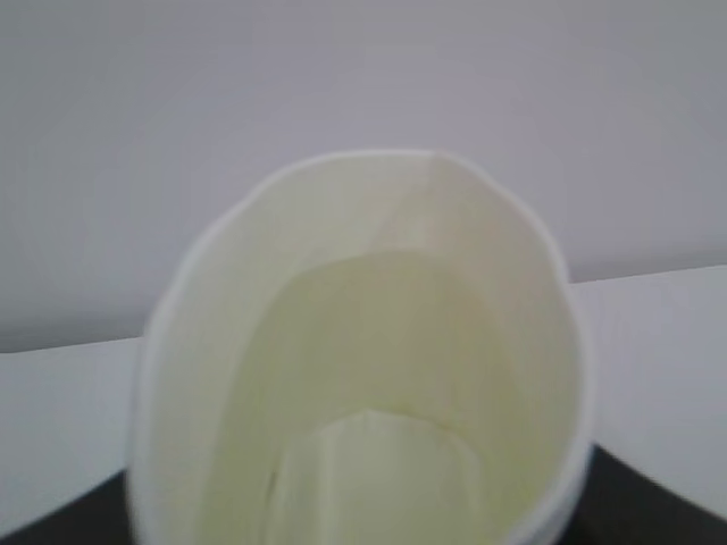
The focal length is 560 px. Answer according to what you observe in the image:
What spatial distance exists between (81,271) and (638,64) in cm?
37.7

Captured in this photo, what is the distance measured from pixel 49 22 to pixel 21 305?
0.20m

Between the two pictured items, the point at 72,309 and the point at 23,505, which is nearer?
the point at 23,505

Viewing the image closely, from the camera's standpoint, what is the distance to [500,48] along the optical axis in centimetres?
32.0

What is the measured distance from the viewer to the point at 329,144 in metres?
0.34

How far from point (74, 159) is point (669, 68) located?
36.0 cm

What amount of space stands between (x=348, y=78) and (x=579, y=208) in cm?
20.4

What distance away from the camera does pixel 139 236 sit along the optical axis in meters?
0.36

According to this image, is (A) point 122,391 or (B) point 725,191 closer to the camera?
(A) point 122,391

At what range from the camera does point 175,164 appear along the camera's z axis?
0.33 m

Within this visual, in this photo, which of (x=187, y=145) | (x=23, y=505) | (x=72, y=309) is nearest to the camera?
(x=23, y=505)

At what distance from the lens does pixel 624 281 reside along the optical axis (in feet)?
1.42

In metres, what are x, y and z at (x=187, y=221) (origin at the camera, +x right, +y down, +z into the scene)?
(-0.113, -0.021, 0.361)

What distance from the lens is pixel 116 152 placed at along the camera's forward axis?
1.058 feet

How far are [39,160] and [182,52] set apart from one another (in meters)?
0.11

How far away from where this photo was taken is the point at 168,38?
285mm

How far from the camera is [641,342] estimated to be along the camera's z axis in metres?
0.37

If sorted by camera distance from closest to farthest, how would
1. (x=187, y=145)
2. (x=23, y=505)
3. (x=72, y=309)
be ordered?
(x=23, y=505) < (x=187, y=145) < (x=72, y=309)

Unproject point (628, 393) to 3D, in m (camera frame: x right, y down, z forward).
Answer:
(0.155, 0.082, 0.330)

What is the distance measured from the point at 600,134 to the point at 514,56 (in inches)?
3.61

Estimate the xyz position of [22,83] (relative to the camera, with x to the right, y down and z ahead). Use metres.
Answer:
(-0.175, -0.087, 0.289)

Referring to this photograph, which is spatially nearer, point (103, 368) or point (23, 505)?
point (23, 505)

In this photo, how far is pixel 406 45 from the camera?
309 millimetres
